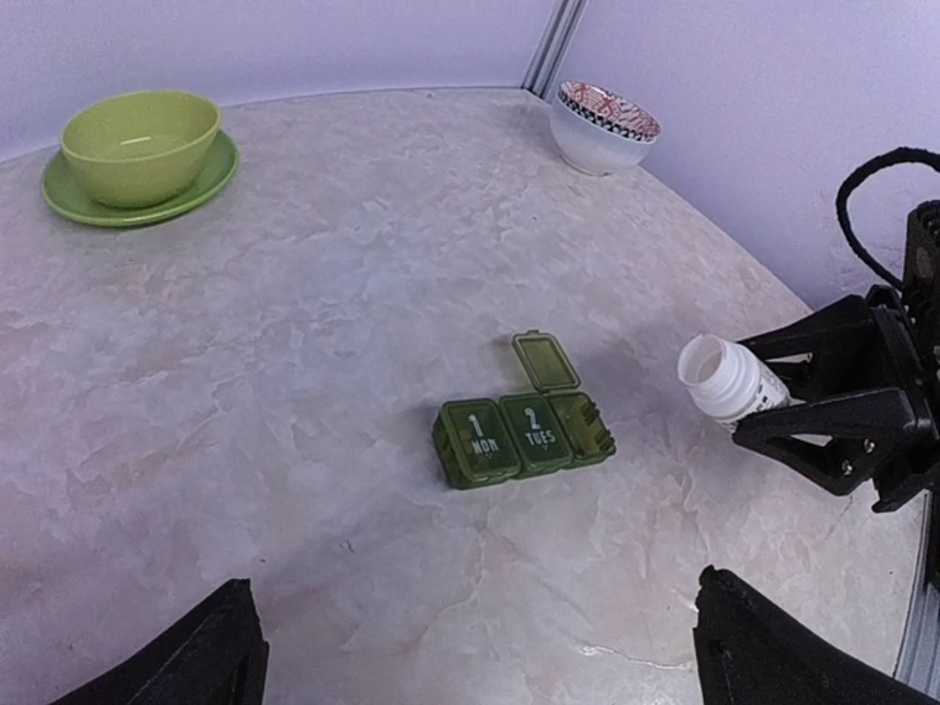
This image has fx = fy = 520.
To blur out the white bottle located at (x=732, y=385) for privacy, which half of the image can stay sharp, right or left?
Left
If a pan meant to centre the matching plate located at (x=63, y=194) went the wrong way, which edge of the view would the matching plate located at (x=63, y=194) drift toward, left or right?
Left
